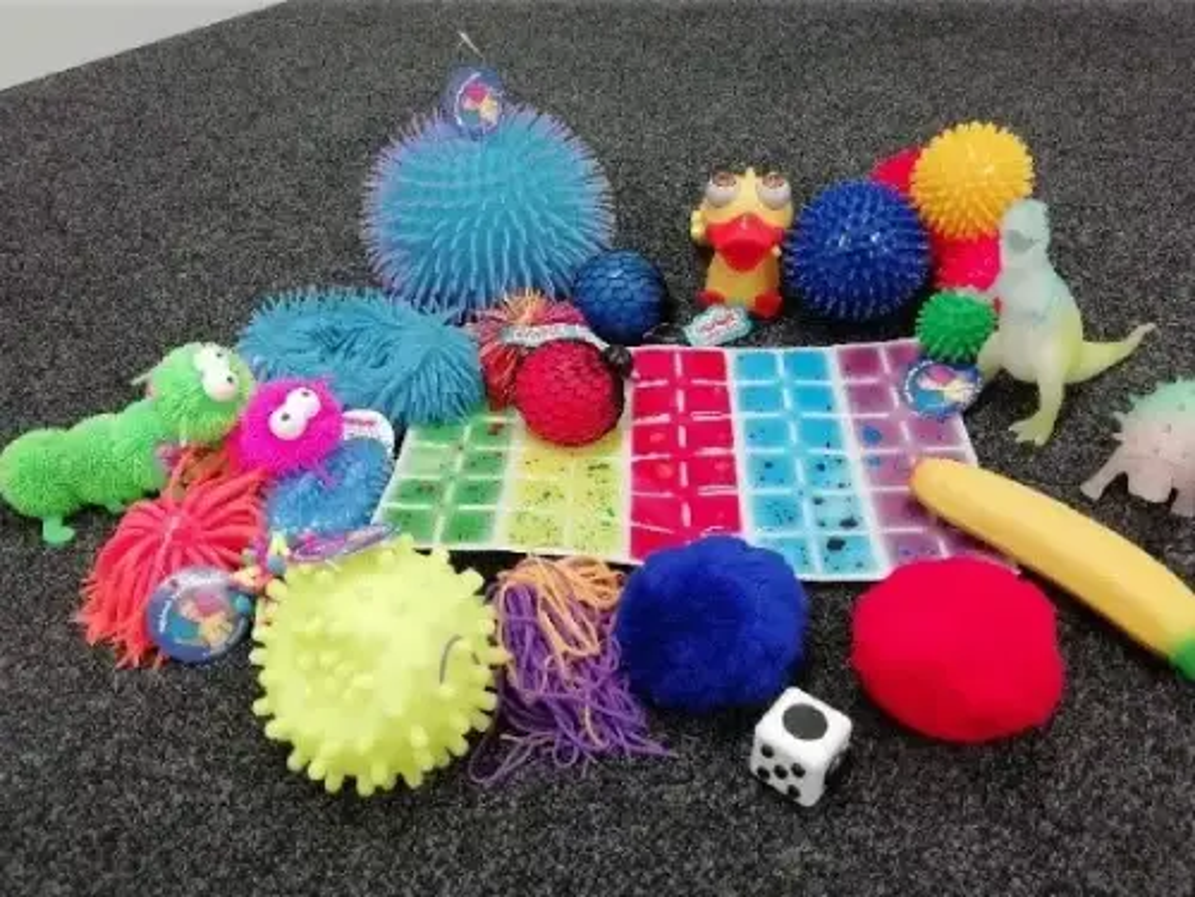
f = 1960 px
**What's the overall length of the liquid gel sensory mat? Use a full sentence.**
The maximum extent of the liquid gel sensory mat is roughly 0.343 m.

**Check whether the large blue puffer ball near (483, 211) measures more than 0.081 m from side to side. Write 1 for yes and 0 for no.**
1

**Width across the small figurine near (1040, 324), please. Use a full sentence.**
In reality, the small figurine near (1040, 324) is 0.096 m wide.

**How wide must the gripper open to fit around the yellow-green spiky ball near (376, 666)? Use a full sentence.**
The width of the yellow-green spiky ball near (376, 666) is 0.126 m.

**Need to know the nearer one: the liquid gel sensory mat or the yellow-green spiky ball near (376, 666). Use a full sentence.**
Of the liquid gel sensory mat and the yellow-green spiky ball near (376, 666), the one in front from the camera's view is the yellow-green spiky ball.

